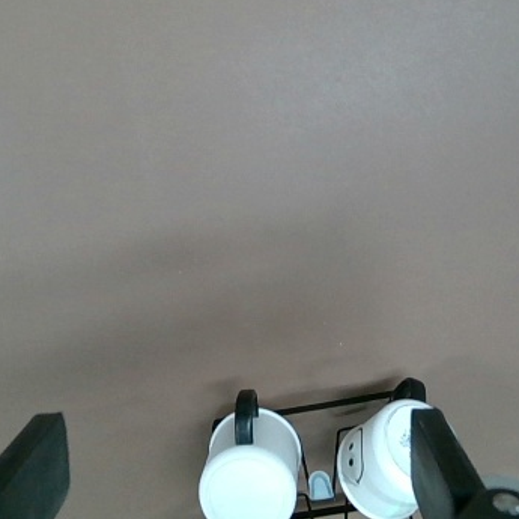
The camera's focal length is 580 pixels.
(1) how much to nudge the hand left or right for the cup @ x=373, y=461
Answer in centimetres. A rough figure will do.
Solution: For the cup @ x=373, y=461: 10 centimetres right.
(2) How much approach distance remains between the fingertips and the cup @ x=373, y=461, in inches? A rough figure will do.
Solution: Around 13 inches to go.
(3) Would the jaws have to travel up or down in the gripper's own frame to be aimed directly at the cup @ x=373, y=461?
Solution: Move down.
